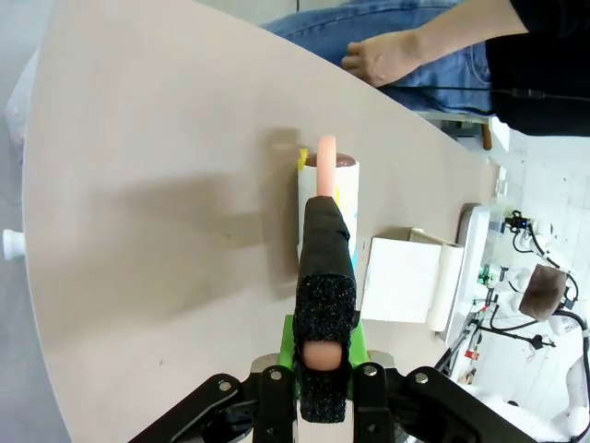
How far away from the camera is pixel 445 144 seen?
54.6 centimetres

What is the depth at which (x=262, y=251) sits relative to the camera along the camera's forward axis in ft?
0.830

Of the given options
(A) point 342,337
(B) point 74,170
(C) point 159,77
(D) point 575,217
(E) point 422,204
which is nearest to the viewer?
(A) point 342,337

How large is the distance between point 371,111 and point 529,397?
4.166 meters

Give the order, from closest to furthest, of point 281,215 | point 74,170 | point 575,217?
1. point 74,170
2. point 281,215
3. point 575,217

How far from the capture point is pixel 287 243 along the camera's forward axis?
273mm

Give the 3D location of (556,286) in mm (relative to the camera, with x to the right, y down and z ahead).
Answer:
(764, 176, 760)

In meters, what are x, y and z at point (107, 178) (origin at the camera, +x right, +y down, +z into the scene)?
(-0.098, -0.025, 0.155)

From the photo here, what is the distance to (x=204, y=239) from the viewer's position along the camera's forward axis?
0.211 meters

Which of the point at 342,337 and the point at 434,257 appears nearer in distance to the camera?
the point at 342,337

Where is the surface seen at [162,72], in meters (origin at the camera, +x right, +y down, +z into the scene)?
(-0.074, -0.086, 0.165)

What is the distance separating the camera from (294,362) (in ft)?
0.368

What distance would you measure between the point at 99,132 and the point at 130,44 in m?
0.050

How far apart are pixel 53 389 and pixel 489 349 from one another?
4070 millimetres

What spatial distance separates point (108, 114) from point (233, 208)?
0.105m

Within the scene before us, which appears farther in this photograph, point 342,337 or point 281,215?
point 281,215

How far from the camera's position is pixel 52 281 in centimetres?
14.0

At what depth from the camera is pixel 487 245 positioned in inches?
84.37

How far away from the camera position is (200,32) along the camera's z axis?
175 millimetres

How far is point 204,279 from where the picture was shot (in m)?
0.216

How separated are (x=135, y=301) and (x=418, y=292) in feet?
1.050

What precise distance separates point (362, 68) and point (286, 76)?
32.3 centimetres
